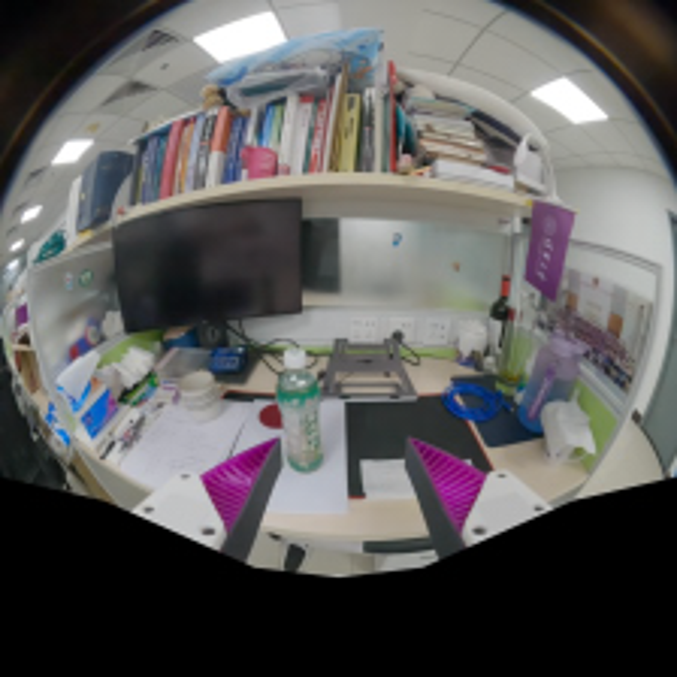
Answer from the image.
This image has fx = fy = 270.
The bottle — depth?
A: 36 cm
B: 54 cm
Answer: A
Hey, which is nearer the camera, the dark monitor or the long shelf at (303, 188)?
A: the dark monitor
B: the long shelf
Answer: B
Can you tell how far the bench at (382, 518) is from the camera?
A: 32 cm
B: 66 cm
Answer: A
